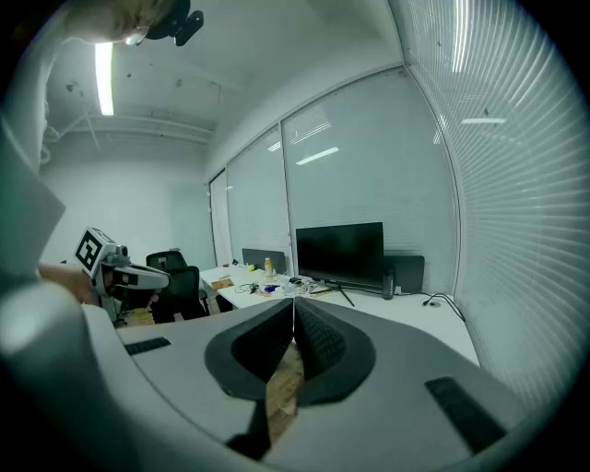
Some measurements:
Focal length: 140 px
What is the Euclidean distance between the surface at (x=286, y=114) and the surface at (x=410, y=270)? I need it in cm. 173.7cm
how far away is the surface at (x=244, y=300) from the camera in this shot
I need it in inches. 35.6in
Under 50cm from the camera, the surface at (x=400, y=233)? No
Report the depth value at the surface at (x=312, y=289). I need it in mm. 1008mm
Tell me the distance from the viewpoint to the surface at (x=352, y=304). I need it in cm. 73.0cm
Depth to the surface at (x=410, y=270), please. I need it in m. 0.682m
